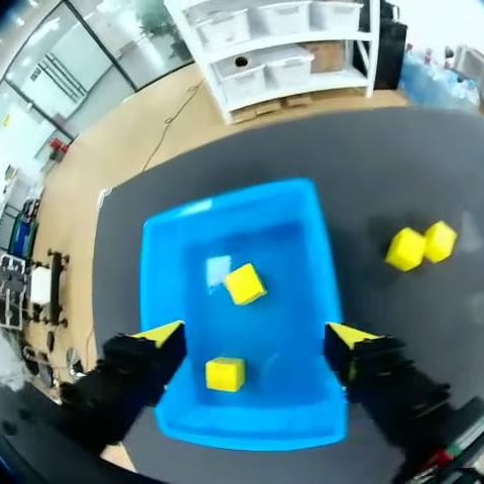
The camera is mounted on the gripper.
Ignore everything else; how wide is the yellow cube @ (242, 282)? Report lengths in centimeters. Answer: Around 3.2 centimeters across.
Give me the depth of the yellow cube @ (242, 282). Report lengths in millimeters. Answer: The camera is 212 millimeters from the yellow cube @ (242, 282).
